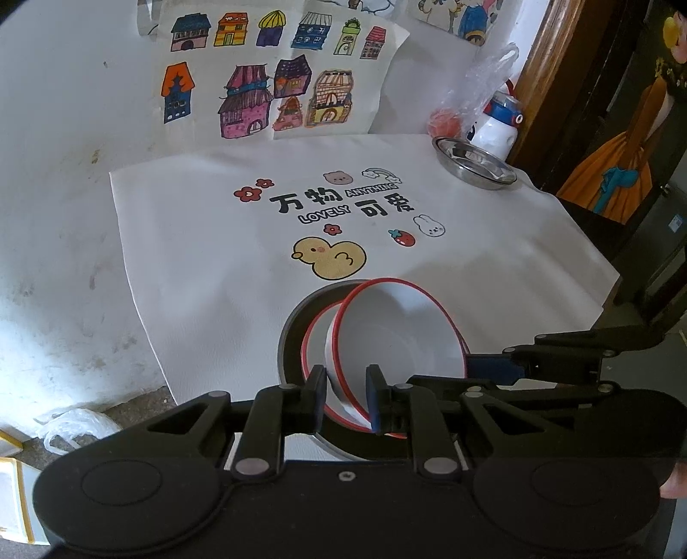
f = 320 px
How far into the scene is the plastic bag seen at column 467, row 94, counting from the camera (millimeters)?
Approximately 497 millimeters
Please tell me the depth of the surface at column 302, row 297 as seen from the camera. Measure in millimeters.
Approximately 270 millimeters
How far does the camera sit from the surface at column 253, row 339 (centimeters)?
Approximately 23.3 centimeters
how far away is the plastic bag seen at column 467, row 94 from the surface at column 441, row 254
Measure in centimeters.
Approximately 38.9 centimeters
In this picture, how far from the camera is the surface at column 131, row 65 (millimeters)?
Approximately 234 millimeters
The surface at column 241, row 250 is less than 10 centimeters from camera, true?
Nope
